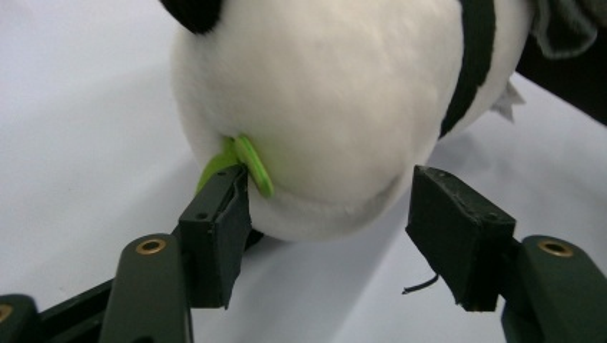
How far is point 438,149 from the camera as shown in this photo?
270mm

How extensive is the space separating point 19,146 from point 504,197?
1.074ft

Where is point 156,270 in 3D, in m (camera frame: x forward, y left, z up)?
(0.063, 0.030, -0.020)

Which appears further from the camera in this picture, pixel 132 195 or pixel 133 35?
pixel 133 35

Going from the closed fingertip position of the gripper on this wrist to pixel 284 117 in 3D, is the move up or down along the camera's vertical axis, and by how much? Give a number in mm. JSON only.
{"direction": "up", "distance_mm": 25}

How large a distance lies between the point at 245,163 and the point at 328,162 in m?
0.03

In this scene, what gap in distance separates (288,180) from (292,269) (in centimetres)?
6.6

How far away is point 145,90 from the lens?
0.20m

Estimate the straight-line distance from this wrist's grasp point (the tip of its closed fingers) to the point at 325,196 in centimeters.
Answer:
0.3

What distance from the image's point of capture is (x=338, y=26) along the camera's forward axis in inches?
3.67

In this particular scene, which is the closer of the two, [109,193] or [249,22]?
[249,22]

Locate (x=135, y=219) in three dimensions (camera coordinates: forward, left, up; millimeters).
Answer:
(150, 82, -23)

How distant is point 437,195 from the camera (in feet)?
0.26

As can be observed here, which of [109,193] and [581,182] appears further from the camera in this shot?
[581,182]

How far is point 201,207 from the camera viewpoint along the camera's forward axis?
0.08m

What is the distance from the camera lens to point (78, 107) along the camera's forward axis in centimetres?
17.7

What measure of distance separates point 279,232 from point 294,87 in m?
0.06

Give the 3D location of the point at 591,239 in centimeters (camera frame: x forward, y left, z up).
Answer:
(26.3, -24.5, -5.8)

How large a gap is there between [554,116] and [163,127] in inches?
18.21

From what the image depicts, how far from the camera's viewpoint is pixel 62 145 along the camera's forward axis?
160 millimetres

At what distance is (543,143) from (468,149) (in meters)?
0.13

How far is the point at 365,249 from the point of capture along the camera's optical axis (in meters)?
0.18

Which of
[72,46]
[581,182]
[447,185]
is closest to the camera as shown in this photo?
[447,185]

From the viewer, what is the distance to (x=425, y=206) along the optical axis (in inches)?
3.26

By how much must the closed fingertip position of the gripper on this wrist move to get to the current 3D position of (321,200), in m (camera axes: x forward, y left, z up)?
(0.003, 0.003, -0.003)

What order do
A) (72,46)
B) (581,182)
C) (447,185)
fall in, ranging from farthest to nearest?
(581,182) > (72,46) > (447,185)

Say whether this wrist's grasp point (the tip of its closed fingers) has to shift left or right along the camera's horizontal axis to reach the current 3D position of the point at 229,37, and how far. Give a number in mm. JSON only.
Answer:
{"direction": "left", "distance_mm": 32}
